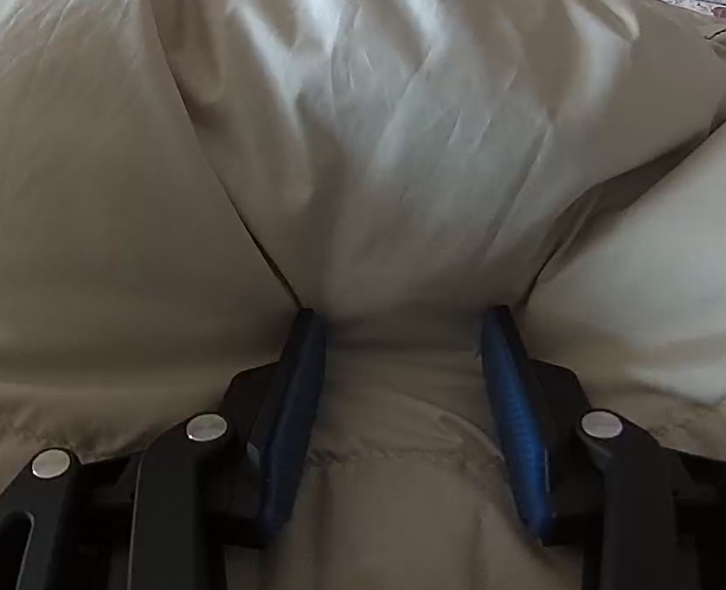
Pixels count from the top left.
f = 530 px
> What is the distance between the camera and the jacket at <405, 83>? [inches] Round it.
4 in
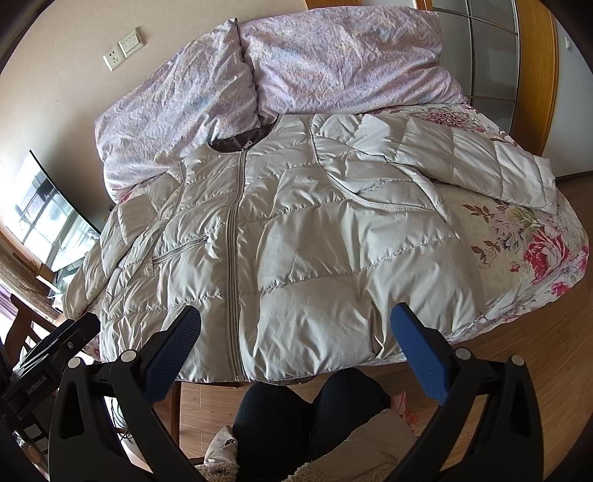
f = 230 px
> What is the distance between the camera and the zip at <234, 259>? [inches] Round it.
11 in
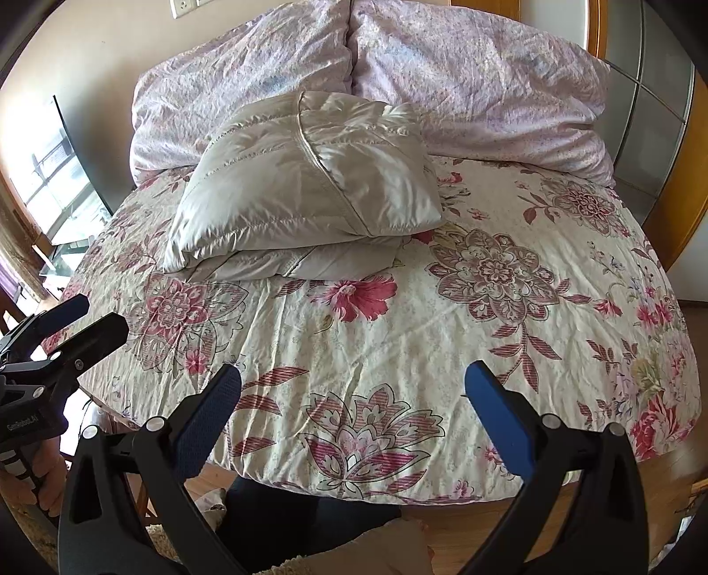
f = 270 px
> What is the distance between the camera and the jacket at <305, 182>? [inches] Round it.
9 in
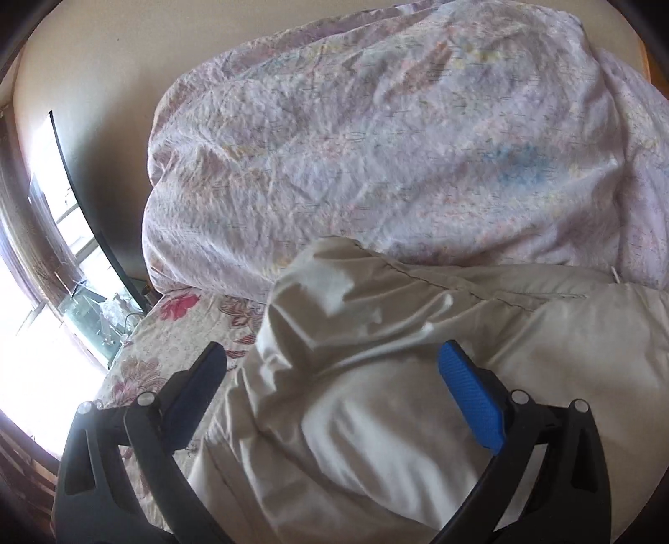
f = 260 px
> What is the distance between the camera and pixel <508, 201>? [inches] Round it.
6 in
